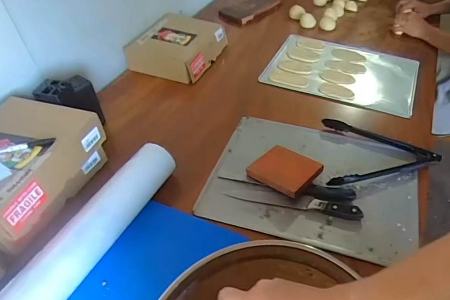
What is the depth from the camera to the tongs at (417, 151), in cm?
84.1
